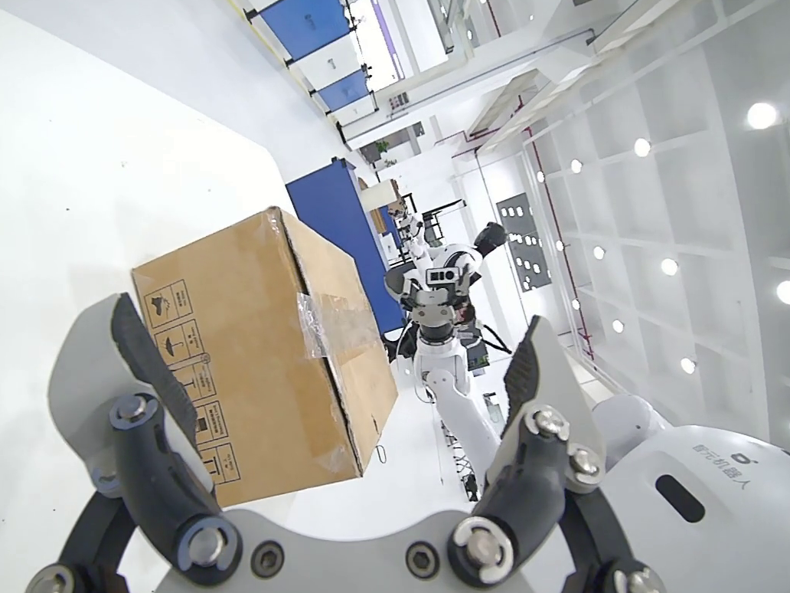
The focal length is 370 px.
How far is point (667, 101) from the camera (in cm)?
386.8
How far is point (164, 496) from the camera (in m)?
0.064
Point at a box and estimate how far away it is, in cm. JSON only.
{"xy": [258, 314], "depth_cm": 31.7}
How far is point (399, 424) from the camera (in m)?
4.069
